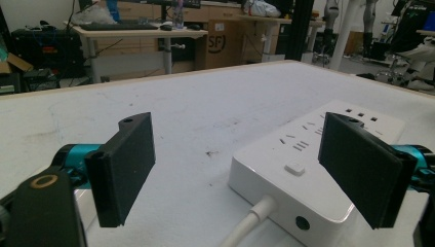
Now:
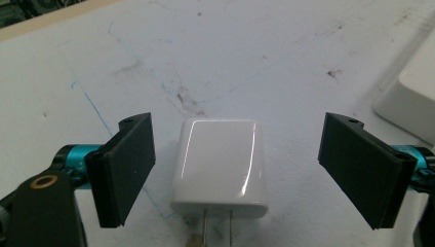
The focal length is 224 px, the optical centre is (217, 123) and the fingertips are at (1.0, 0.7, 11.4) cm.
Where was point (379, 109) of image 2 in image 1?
[229, 181]
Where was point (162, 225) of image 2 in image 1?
out of view
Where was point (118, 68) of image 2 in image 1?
[34, 133]
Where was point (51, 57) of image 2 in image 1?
out of view
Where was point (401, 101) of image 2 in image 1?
[239, 174]
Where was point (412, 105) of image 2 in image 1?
[244, 176]
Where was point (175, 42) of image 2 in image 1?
[97, 121]
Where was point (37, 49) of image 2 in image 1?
out of view
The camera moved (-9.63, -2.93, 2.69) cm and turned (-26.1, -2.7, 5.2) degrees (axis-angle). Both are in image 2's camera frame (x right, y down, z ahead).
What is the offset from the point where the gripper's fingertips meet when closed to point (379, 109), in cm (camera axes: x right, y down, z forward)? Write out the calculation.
Same point in image 1: (229, 181)
Lens distortion: small
Corrected for the turn = (229, 181) rotated by (26.1, 2.7, -5.2) degrees = (240, 75)
Shift in x = 240 − 379 = -139 px
Pixels from centre = 240 − 217 = 23 px
Depth = (focal length × move right − pixels from centre × move ahead) / shift = (224 × (-9.63) − 23 × 2.69) / (-139) = (-2157.12 − 61.87) / (-139) = -2218.99 / (-139) = 16.0 cm
Right of the camera = (x − centre x) × depth / focal length = (379 − 217) × 16.0 / 224 = 11.6 cm
Down from the camera = (y − centre y) × depth / focal length = (109 − 123) × 16.0 / 224 = -1.0 cm
From the fingertips = (right, down, depth) − fingertips = (11.6, -1.0, 16.0) − (1.0, 0.7, 11.4) = (10.6, -1.7, 4.6) cm
Between the fingers? no
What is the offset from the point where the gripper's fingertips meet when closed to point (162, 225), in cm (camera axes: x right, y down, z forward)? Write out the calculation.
Same point in image 1: out of view, so can't triangulate
Depth ≈ 12.2 cm
Right of the camera = (x − centre x) × depth / focal length = (162 − 217) × 12.2 / 224 = -3.0 cm
Down from the camera = (y − centre y) × depth / focal length = (225 − 123) × 12.2 / 224 = 5.6 cm
From the fingertips = (right, down, depth) − fingertips = (-3.0, 5.6, 12.2) − (1.0, 0.7, 11.4) = (-4.0, 4.9, 0.8) cm
Between the fingers? no
